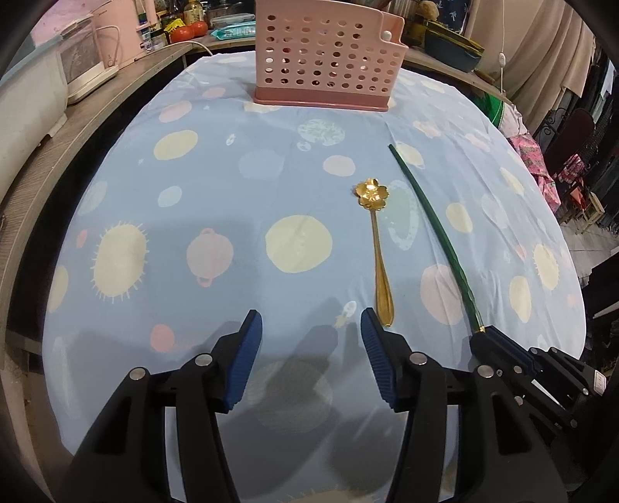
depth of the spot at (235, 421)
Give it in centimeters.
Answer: Close to 10.5 centimeters.
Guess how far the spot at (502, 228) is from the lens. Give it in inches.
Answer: About 7.7 inches.
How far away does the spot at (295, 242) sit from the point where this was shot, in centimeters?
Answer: Looks like 16.6 centimeters.
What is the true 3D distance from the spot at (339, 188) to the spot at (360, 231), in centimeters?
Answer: Best guess: 4.4 centimeters.
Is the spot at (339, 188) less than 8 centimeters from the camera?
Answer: nope
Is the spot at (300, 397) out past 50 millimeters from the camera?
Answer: yep
